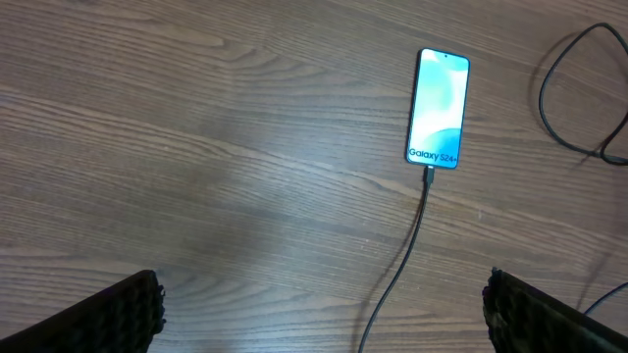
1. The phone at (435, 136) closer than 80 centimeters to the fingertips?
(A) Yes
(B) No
A
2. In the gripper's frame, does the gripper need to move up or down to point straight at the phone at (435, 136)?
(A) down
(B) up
A
